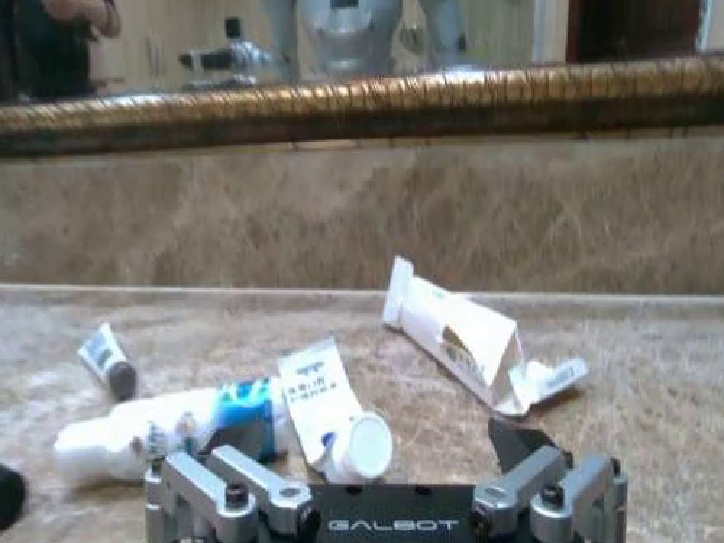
Q1. Depth of the white-and-blue tube at (x=168, y=432) from the viewer? Report lengths in millimetres. No need to be exact. Digits only.
A1. 282

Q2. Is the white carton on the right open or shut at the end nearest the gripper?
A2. The carton is open at that end, with its flap sticking out.

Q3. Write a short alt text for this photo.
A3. A robot gripper faces several tubes and a small open carton lying on a stone counter below a gold-framed mirror.

Q4. Verify: point (x=314, y=501) has smaller depth from the camera than the short tube at (x=327, y=407).
A4. Yes

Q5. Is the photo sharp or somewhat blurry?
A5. Somewhat blurry

